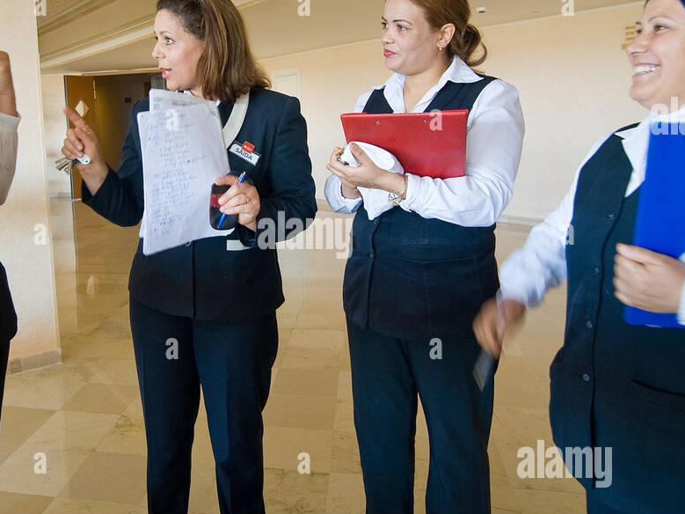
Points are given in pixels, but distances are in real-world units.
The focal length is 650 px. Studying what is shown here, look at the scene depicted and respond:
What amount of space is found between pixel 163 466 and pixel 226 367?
15.6 inches

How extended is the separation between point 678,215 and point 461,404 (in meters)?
0.95

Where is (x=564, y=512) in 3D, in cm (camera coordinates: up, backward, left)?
(-104, -268, -90)

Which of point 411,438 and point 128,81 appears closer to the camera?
point 411,438

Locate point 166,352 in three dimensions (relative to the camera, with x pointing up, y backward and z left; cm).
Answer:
(-29, -192, 53)

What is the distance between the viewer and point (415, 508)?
2765mm

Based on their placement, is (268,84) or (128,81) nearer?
(268,84)

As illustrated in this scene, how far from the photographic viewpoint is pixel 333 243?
30.9 feet

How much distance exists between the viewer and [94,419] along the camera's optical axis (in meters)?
3.53

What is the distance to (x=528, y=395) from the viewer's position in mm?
3873

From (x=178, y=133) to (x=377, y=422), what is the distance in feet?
3.42

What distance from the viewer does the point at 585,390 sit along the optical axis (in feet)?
4.28

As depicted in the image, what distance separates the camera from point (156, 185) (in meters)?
1.69

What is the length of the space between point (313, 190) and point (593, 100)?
7.85 m

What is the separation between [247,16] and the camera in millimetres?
8189

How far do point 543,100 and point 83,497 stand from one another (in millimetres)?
8424

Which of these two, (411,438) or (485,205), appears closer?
(485,205)

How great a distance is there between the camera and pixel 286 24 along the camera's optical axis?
30.0 feet

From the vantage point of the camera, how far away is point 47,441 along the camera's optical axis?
10.7 feet

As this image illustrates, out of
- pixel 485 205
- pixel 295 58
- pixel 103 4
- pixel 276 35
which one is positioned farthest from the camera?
pixel 295 58

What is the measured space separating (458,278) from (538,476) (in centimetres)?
158

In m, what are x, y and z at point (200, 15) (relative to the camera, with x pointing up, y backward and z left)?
(0.66, -1.80, 0.39)

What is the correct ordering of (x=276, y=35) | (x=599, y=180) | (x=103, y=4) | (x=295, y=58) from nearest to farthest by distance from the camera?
(x=599, y=180) < (x=103, y=4) < (x=276, y=35) < (x=295, y=58)
